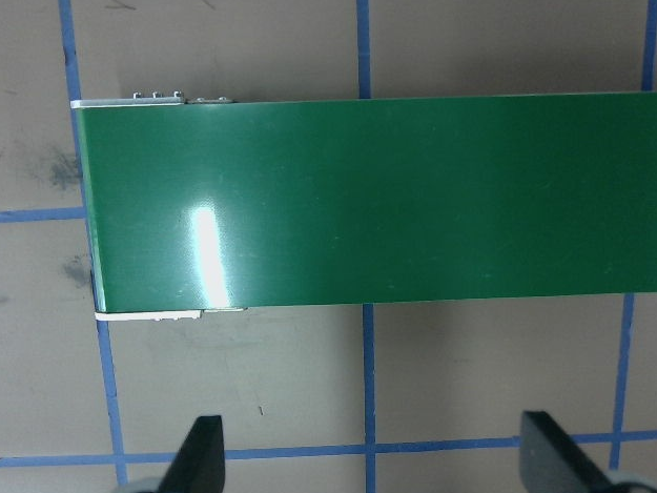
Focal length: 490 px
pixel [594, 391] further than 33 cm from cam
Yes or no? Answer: yes
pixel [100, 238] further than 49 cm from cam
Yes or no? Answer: no
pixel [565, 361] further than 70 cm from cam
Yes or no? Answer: no
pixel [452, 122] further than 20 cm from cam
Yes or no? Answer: yes
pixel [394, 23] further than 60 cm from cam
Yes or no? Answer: no
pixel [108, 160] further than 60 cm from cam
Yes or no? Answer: no
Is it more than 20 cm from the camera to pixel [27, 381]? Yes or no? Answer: yes
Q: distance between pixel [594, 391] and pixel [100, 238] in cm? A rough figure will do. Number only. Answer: 46
